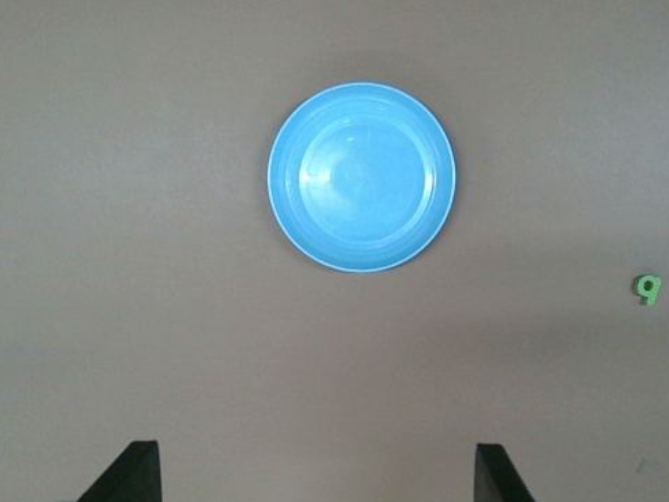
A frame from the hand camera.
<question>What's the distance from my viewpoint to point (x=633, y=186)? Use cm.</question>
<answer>58.1 centimetres</answer>
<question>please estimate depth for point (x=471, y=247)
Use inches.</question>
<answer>23.4 inches</answer>
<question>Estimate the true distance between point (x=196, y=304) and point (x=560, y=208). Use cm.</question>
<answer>42.5 centimetres</answer>
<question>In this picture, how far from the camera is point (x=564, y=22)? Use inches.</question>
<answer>22.5 inches</answer>
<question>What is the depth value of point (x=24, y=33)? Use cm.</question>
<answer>60.4 centimetres</answer>
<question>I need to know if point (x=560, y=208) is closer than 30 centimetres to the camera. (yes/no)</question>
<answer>no</answer>
